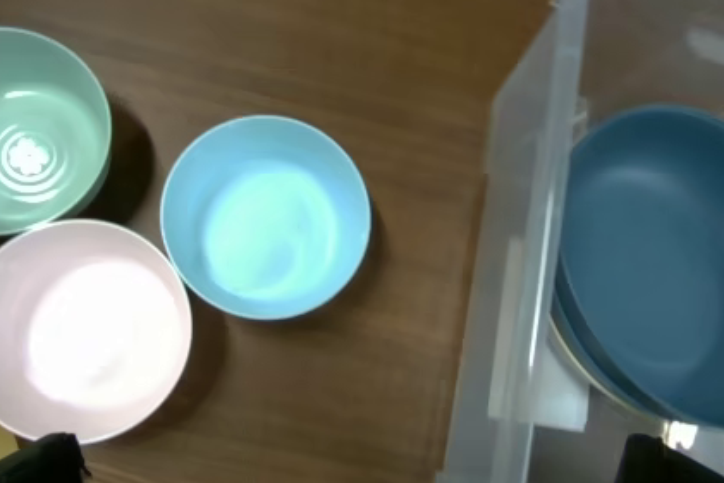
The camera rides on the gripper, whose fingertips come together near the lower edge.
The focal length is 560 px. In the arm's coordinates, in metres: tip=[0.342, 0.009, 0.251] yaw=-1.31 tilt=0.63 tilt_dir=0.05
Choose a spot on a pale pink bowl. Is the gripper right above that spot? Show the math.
Pale pink bowl: at (74, 315)
Spot straight below the gripper: (289, 384)
Error right in the picture ≈ -0.130 m
Error up in the picture ≈ 0.040 m
Picture right, in the arm's axes = (cos(yaw), sin(yaw)) = (cos(-1.31), sin(-1.31)) = (0.258, -0.966)
Picture up, in the arm's axes = (-sin(yaw), cos(yaw)) = (0.966, 0.258)
Move = error right · picture right + error up · picture up = -0.130 · (0.258, -0.966) + 0.040 · (0.966, 0.258) = (0.005, 0.136) m
New position = tip + move = (0.342, 0.009) + (0.005, 0.136) = (0.347, 0.145) m
Length of the move = √(0.005² + 0.136²) = 0.136 m
Lined up (within 0.02 m)? 0.136 ≥ 0.02, so no
